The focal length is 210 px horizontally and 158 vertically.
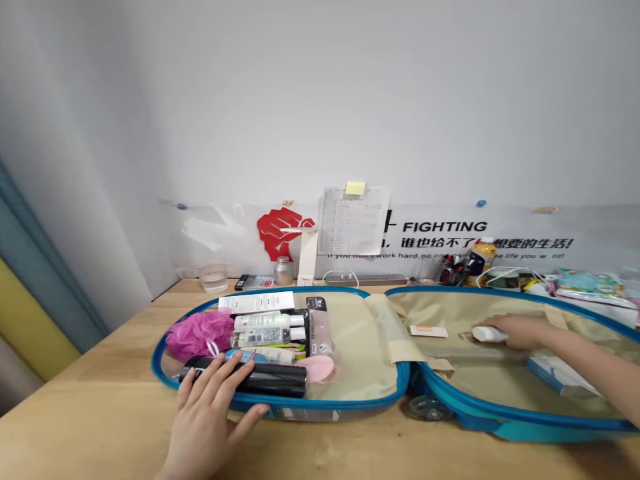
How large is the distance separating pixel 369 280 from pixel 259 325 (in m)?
0.489

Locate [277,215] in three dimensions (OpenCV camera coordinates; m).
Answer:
(-0.140, -0.107, 0.685)

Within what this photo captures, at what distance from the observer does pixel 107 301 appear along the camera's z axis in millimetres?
604

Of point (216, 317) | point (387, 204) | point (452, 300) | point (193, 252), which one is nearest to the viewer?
point (216, 317)

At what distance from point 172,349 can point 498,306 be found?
72.5 cm

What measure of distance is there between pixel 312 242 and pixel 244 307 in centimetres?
33.8

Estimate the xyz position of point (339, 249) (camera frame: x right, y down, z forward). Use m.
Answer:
(0.065, 0.044, 0.754)

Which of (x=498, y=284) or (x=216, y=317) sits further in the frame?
(x=498, y=284)

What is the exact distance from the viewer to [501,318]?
0.460 m

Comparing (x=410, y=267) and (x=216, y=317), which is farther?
(x=410, y=267)

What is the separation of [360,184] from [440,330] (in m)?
0.541

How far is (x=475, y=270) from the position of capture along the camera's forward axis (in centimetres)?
75.9

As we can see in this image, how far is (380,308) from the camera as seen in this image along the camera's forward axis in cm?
43.7

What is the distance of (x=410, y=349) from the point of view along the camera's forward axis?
33.6 cm

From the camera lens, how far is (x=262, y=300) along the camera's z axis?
0.469 m

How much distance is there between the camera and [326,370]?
1.111 feet

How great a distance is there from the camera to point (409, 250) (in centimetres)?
78.5

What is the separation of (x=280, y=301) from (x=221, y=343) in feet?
0.501

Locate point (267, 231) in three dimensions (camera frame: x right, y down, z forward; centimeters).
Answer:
(-18.0, -3.8, 70.9)

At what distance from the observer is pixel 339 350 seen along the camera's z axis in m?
0.392

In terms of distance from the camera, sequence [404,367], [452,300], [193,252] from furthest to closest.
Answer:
[193,252]
[452,300]
[404,367]

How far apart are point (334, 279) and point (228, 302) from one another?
15.62 inches
